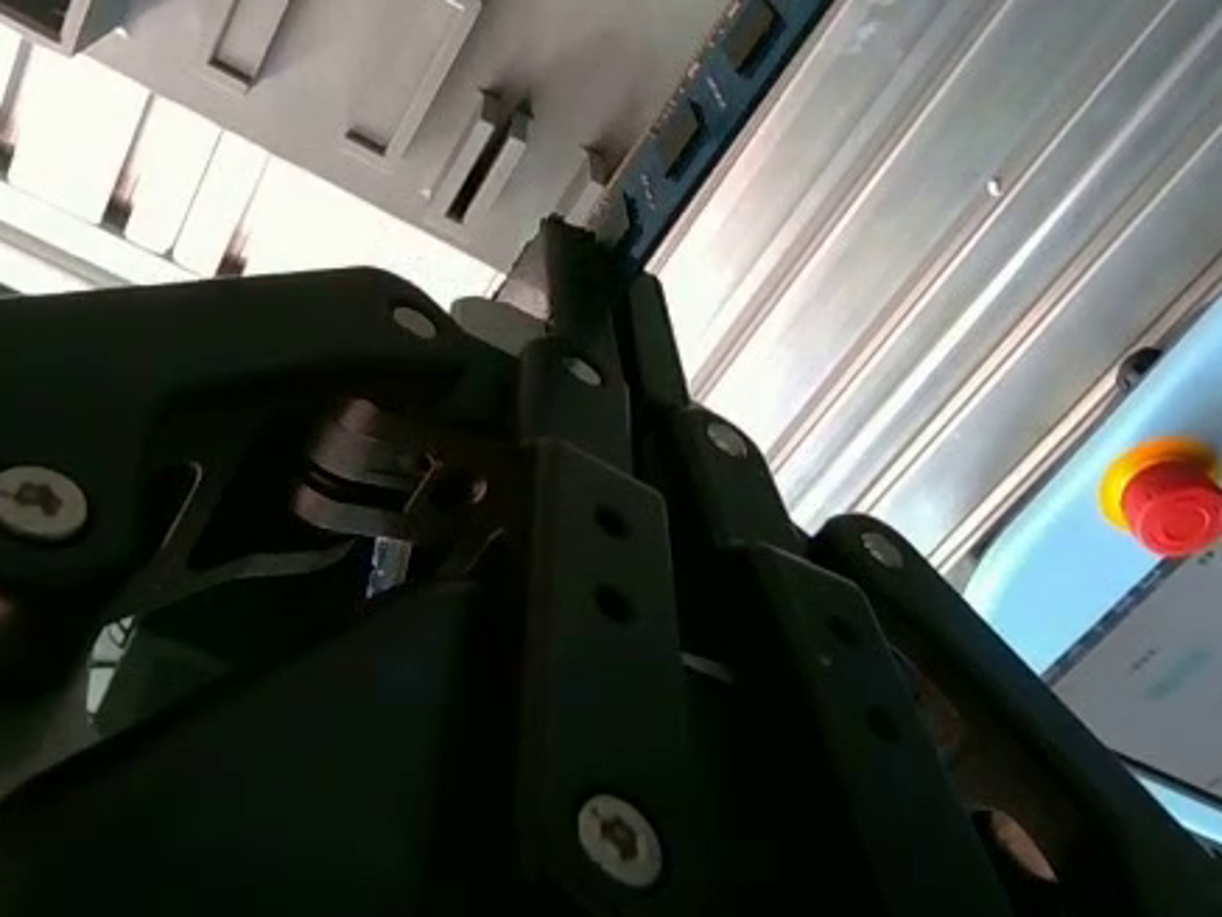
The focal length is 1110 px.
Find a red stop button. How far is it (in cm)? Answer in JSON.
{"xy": [1173, 504], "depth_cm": 33.6}
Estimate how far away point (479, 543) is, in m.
0.103
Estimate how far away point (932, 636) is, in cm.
11.3
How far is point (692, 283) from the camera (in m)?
0.363
